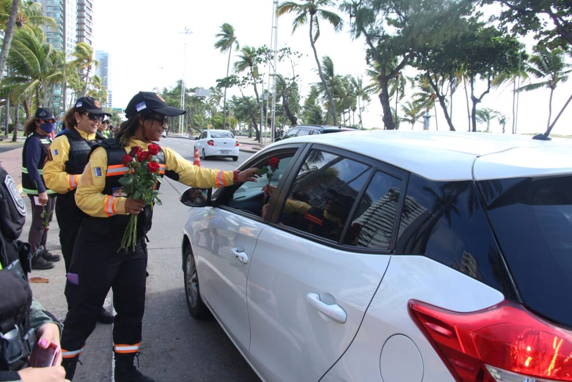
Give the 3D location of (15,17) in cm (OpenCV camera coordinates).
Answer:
(-698, -447, 1052)

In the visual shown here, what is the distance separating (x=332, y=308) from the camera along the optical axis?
1629mm

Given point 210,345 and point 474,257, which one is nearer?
point 474,257

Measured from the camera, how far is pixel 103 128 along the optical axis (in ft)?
25.4

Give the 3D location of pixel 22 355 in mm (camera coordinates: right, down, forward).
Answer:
(-783, 489, 1211)

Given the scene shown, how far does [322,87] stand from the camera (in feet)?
131

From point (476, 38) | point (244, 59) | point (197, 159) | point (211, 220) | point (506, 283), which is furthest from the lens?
point (244, 59)

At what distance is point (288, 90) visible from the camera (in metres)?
41.1

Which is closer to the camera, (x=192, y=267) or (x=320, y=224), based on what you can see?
(x=320, y=224)

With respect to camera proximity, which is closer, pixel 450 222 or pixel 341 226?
pixel 450 222

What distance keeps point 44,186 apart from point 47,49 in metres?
25.7

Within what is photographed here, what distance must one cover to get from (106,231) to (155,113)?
0.80 meters

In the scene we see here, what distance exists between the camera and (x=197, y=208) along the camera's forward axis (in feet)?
12.0

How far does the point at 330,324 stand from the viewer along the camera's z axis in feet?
5.41

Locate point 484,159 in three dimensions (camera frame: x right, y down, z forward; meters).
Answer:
(0.72, -0.11, 1.47)

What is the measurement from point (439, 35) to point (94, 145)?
19.6 metres

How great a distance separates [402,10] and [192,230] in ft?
63.0

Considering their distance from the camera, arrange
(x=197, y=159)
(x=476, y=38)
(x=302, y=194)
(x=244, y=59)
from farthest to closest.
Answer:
(x=244, y=59) → (x=476, y=38) → (x=197, y=159) → (x=302, y=194)

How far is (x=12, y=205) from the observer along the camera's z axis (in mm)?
1383

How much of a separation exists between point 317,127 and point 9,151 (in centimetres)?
1613

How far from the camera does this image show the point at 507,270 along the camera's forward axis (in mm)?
1243

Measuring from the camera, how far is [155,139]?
2.71 metres

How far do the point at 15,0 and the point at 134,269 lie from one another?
10796 mm
